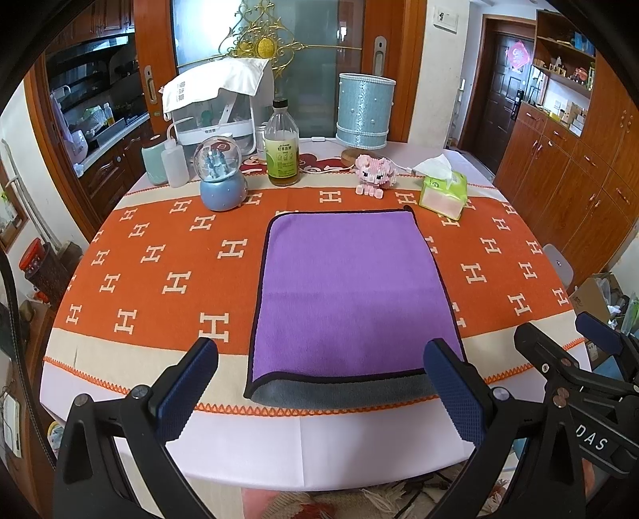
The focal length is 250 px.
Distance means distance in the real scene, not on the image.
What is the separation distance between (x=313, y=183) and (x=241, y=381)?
0.447 m

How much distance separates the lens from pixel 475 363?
282 mm

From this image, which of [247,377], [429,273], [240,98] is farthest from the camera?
[240,98]

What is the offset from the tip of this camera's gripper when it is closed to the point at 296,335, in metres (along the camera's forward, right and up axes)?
(0.182, -0.028, -0.050)

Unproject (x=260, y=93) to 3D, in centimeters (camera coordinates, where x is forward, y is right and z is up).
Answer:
(56.6, -16.8, 51.6)

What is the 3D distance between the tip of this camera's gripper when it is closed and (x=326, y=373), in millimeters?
175

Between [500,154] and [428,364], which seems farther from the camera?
[500,154]

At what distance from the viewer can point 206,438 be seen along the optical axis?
22.2 centimetres

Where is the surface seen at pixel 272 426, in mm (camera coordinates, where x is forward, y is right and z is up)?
(241, -52, -182)

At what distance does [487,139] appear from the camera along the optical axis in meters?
2.244

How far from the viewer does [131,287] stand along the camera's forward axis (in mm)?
353

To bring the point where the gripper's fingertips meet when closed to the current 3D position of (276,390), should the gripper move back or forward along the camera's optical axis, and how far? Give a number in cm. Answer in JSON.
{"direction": "forward", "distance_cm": 11.7}

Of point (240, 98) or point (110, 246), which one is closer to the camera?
point (110, 246)

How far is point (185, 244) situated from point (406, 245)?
0.408m

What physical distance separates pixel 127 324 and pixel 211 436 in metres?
0.230

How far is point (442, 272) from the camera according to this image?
0.387 meters

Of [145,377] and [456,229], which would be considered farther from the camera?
[456,229]

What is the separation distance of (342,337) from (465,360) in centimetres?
18.2

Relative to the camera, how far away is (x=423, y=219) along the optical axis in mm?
475

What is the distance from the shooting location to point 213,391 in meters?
0.261

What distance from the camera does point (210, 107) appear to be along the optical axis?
54.3 centimetres

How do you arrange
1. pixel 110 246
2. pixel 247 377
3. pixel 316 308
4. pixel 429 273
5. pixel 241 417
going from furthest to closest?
pixel 110 246 → pixel 429 273 → pixel 316 308 → pixel 247 377 → pixel 241 417

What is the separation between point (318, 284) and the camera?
14.30 inches

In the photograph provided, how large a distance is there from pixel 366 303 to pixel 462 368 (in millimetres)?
266

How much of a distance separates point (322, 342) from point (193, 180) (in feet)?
1.789

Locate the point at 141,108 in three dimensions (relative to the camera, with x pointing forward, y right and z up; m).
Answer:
(1.336, -1.508, 1.378)

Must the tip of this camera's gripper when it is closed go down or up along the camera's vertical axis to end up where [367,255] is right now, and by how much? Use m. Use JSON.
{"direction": "up", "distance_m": 0.059}
